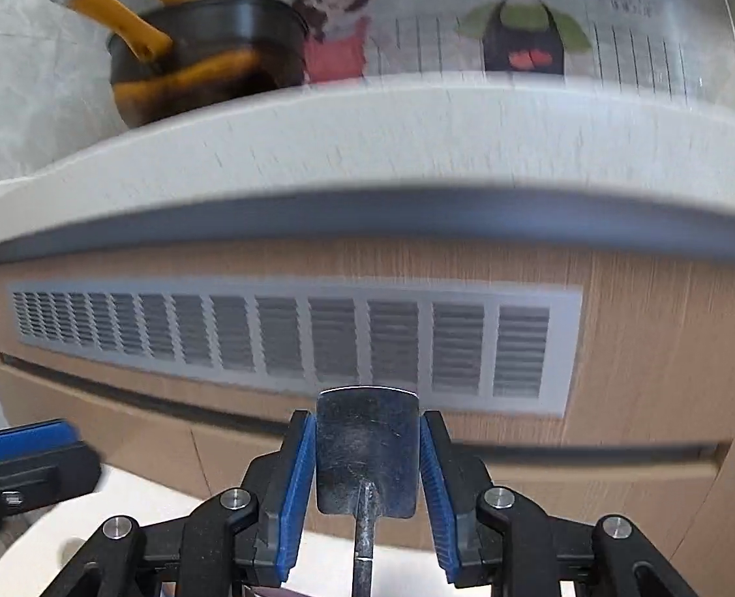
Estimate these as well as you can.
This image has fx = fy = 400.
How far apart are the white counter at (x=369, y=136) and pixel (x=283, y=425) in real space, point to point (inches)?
Estimated: 8.4 inches.
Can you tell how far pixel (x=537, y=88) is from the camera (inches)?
That's 6.2 inches.
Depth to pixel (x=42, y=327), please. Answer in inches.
Approximately 13.5 inches.
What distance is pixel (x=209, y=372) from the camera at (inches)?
About 11.1 inches from the camera.
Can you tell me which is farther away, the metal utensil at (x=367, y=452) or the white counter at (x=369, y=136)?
It's the white counter.
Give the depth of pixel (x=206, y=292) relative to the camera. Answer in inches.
Roughly 10.4 inches from the viewpoint.
